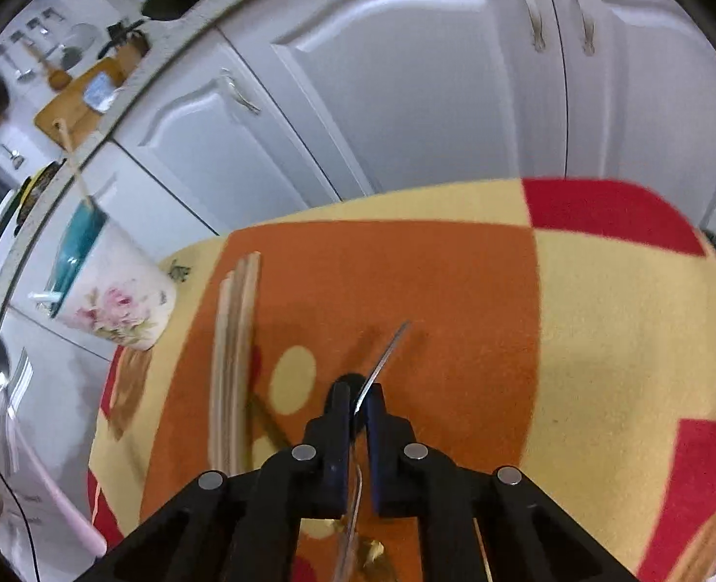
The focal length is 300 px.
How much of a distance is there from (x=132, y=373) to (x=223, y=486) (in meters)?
0.292

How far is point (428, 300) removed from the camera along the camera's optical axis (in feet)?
0.511

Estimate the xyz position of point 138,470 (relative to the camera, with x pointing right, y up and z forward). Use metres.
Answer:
(-0.200, -0.158, 0.181)

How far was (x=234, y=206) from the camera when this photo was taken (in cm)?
71.2

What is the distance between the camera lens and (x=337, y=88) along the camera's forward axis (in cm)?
38.0

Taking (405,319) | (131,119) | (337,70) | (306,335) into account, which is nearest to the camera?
(405,319)

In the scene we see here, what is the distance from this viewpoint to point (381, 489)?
0.216ft

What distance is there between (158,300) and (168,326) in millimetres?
28

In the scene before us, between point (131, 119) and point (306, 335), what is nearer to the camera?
point (306, 335)

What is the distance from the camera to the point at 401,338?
0.151 m

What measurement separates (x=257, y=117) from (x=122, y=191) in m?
0.423

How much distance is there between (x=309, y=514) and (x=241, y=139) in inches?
23.71

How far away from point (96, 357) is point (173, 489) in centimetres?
58.2

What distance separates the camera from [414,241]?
0.180 m

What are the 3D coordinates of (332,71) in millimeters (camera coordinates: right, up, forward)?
(-35, 324, 355)

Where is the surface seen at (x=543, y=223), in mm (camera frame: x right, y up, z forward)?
(107, 41, 148)

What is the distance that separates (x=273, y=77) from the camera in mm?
372

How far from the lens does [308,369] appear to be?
0.165 m

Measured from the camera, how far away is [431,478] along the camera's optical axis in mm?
65

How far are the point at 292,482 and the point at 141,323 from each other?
0.845 ft

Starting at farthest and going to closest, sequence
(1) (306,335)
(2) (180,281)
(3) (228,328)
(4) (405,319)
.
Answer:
1. (2) (180,281)
2. (3) (228,328)
3. (1) (306,335)
4. (4) (405,319)

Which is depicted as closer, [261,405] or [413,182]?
[261,405]
